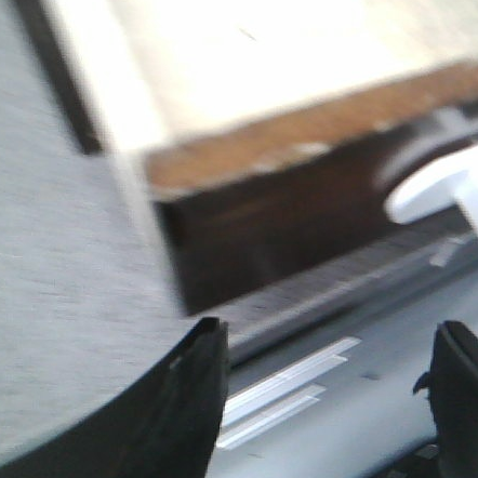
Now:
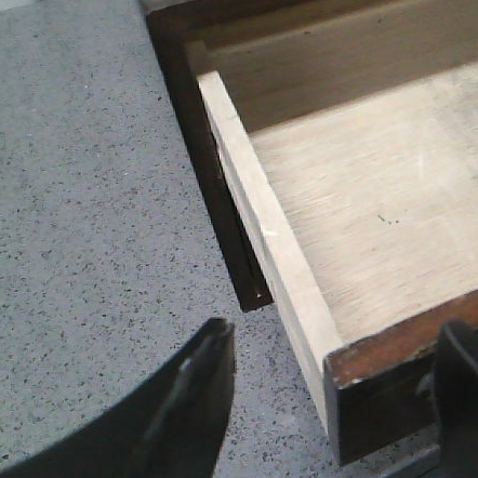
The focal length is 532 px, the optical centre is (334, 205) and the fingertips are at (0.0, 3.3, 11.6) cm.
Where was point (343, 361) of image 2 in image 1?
[160, 162]
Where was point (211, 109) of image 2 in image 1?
out of view
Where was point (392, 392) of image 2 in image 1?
[243, 220]
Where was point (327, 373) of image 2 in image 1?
[138, 179]
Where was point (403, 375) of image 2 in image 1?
[255, 195]
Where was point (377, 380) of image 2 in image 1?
[220, 196]
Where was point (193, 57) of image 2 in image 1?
out of view
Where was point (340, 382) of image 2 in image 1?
[154, 193]
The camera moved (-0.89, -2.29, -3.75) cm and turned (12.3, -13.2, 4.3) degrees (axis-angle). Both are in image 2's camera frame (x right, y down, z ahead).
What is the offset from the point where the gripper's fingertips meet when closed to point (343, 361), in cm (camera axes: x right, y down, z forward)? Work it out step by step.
Same point in image 1: (160, 162)
Lens distortion: small
With the camera's turn undone = (160, 162) rotated by (-12.3, 13.2, -4.3) degrees = (289, 285)
Disparity in y = 285 − 361 = -76 px
Pixels from centre = 285 − 205 = 80 px
Depth = (focal length × move down − pixels from centre × move ahead) / disparity = (532 × (-2.29) − 80 × (-3.75)) / (-76) = (-1218.28 − (-300)) / (-76) = -918.28 / (-76) = 12.1 cm
Right of the camera = (x − centre x) × depth / focal length = (343 − 334) × 12.1 / 532 = 0.2 cm
Down from the camera = (y − centre y) × depth / focal length = (361 − 205) × 12.1 / 532 = 3.5 cm
From the fingertips = (right, down, depth) − fingertips = (0.2, 3.5, 12.1) − (0.0, 3.3, 11.6) = (0.2, 0.2, 0.5) cm
Between the fingers? yes
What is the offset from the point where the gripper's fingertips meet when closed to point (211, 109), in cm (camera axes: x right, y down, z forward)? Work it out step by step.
Same point in image 1: out of view, so can't triangulate
Depth by eye ≈ 20.9 cm
Right of the camera = (x − centre x) × depth / focal length = (211 − 334) × 20.9 / 532 = -4.8 cm
Down from the camera = (y − centre y) × depth / focal length = (109 − 205) × 20.9 / 532 = -3.8 cm
From the fingertips = (right, down, depth) − fingertips = (-4.8, -3.8, 20.9) − (0.0, 3.3, 11.6) = (-4.8, -7.1, 9.3) cm
Between the fingers? no
